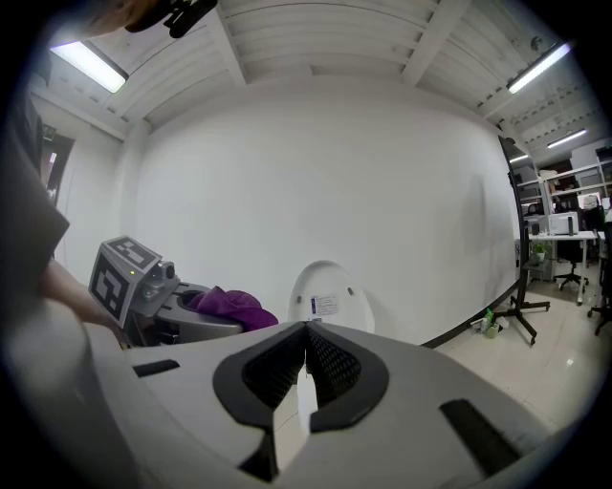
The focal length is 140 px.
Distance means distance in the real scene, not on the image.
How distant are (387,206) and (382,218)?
95 mm

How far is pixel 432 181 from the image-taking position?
2.937 feet

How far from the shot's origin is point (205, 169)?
0.84m

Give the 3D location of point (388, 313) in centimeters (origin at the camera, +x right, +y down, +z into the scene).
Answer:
(56.8, 48.4, 87.6)

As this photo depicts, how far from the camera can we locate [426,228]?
888 mm

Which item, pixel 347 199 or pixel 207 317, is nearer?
pixel 207 317

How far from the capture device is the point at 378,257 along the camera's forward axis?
34.30 inches

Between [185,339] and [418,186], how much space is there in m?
1.36

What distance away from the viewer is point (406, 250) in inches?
34.65

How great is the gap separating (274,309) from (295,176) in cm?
84.5

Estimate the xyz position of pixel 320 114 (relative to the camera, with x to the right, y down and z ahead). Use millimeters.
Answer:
(103, -990, 874)

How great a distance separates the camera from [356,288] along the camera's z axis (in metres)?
0.69

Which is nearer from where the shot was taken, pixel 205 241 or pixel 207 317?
pixel 207 317

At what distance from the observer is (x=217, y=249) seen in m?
0.83

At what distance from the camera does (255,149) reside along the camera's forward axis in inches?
33.52

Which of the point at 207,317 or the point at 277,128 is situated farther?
the point at 277,128

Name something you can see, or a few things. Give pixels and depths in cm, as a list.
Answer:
- lid [326,296]: 69.7 cm
- cloth [230,307]: 15.5 cm

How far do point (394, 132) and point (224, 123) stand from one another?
4.469 feet
